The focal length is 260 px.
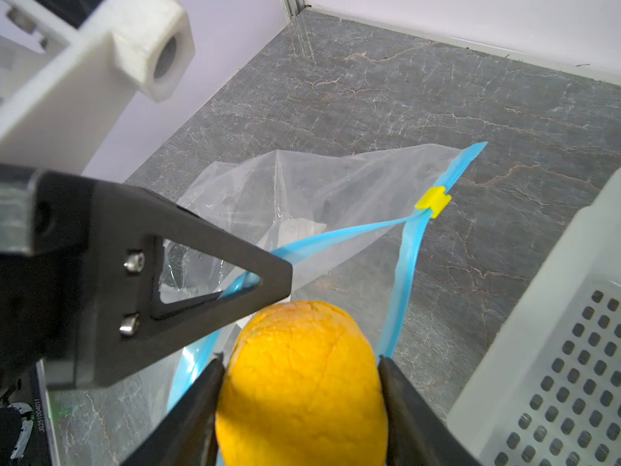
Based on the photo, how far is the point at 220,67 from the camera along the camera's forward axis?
1.802ft

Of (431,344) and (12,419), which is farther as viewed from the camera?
(12,419)

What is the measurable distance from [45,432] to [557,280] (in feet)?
1.72

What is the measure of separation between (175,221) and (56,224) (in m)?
0.03

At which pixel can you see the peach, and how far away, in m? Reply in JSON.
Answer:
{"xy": [302, 407], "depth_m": 0.074}

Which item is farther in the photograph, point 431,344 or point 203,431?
point 431,344

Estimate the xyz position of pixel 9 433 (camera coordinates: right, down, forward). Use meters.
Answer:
(-0.344, 0.214, 0.293)

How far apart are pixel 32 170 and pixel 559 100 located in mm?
442

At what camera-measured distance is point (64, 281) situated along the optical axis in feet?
0.27

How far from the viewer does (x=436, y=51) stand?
383 millimetres

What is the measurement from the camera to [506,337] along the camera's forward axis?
146 mm

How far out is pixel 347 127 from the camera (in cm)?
37.3

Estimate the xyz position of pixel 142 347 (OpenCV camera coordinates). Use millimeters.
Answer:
(-61, 39, 94)

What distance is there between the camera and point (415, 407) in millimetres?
72

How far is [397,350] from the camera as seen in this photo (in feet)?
0.82

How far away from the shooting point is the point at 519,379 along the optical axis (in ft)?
0.46

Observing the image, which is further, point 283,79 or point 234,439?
point 283,79

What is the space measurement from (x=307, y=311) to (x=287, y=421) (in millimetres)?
30
